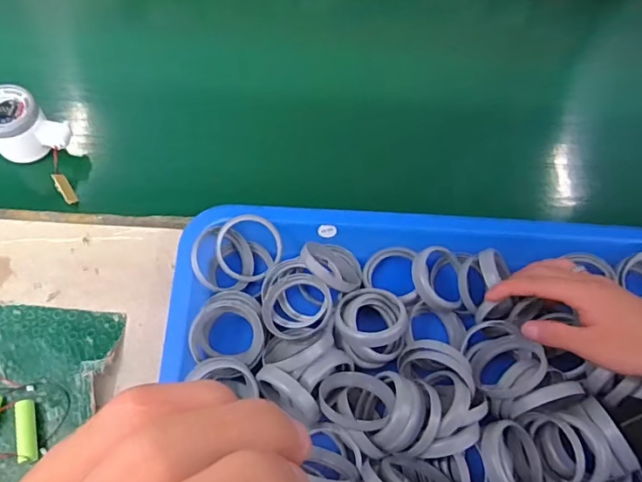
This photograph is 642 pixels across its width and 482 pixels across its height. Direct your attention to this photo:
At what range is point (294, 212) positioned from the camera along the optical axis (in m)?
0.455

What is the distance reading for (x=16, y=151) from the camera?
1.654ft

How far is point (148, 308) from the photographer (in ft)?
1.450

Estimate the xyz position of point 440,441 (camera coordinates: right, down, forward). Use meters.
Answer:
(0.087, 0.149, 0.351)

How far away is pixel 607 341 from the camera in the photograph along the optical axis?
0.358 m

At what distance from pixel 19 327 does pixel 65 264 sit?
6.9 centimetres

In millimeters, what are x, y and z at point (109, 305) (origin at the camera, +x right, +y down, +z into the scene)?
(-193, 60, 439)

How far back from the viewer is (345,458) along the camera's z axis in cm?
37.2

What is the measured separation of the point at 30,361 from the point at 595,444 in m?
0.454

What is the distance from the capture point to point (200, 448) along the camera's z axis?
8.5 centimetres

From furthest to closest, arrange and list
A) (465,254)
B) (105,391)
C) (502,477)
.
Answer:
(465,254), (105,391), (502,477)

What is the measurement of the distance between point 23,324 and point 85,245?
9.1 centimetres

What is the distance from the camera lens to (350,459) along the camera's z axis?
14.65 inches

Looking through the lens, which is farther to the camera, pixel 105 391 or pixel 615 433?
pixel 105 391

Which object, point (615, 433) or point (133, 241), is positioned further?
point (133, 241)

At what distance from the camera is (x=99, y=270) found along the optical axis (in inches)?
17.96

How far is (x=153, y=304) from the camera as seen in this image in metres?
0.444

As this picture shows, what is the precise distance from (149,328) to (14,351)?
11.7cm

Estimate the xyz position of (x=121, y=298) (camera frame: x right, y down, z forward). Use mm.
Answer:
(-183, 55, 444)

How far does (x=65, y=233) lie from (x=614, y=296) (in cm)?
47.5

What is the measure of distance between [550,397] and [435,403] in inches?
3.57

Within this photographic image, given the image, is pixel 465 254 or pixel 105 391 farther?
pixel 465 254

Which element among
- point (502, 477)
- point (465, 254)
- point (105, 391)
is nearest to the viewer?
point (502, 477)
